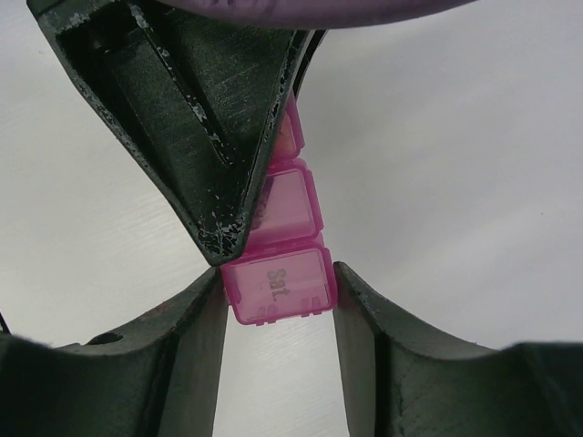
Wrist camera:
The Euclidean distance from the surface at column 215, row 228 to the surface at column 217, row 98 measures 0.040 m.
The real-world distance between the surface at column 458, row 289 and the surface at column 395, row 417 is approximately 0.285 m.
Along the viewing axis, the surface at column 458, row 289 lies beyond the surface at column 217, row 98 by 0.215 m.
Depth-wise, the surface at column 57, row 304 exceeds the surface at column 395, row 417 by 0.241 m.
